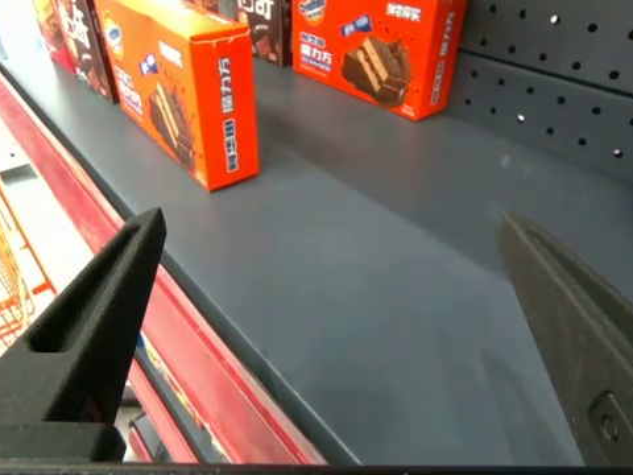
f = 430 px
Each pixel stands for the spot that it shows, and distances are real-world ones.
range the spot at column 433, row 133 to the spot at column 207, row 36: 8.5 inches
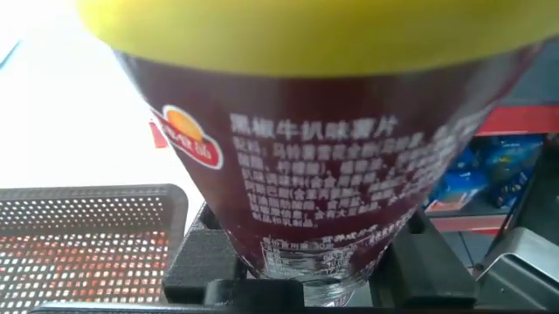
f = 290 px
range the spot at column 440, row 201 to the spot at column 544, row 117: 12.6 inches
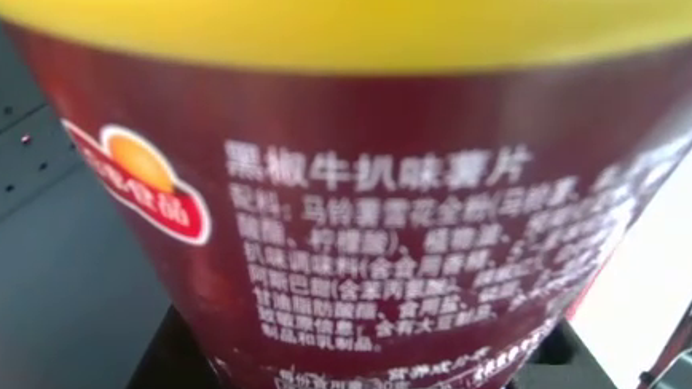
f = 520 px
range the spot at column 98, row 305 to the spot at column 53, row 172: 4.1 inches
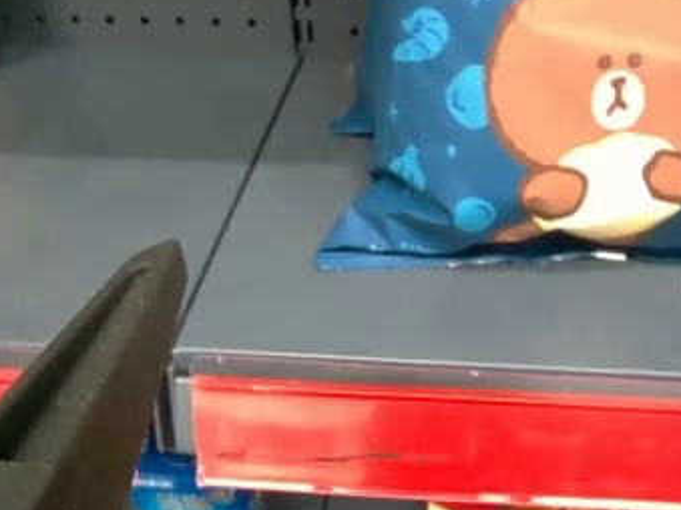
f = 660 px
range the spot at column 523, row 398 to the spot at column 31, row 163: 10.6 inches
